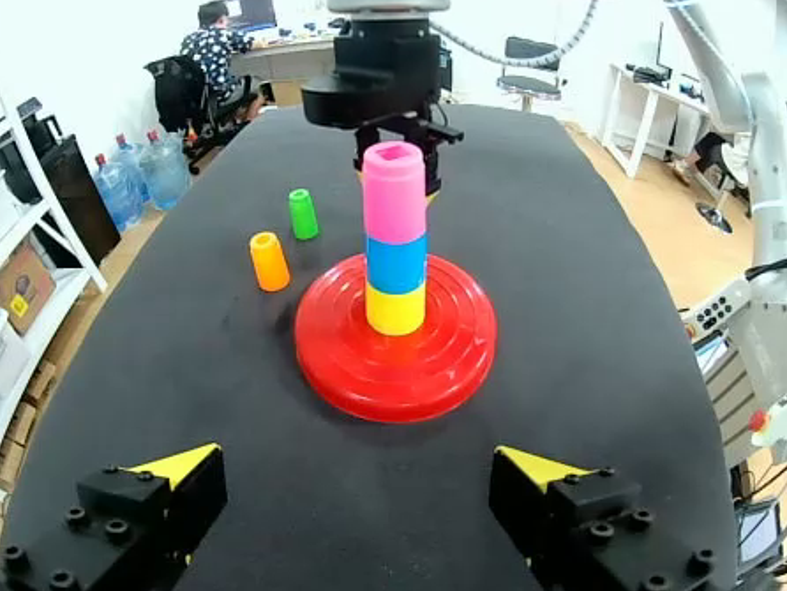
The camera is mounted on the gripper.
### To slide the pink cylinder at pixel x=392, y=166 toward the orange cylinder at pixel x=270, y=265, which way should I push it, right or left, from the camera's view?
left

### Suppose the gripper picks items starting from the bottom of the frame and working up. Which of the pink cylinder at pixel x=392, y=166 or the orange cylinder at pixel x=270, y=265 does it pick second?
the pink cylinder

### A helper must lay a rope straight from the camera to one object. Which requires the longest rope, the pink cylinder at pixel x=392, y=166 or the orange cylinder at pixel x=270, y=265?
the orange cylinder

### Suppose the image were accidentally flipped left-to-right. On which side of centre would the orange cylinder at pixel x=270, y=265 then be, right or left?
right

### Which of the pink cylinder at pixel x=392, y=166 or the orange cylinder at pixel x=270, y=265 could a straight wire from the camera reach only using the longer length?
the orange cylinder

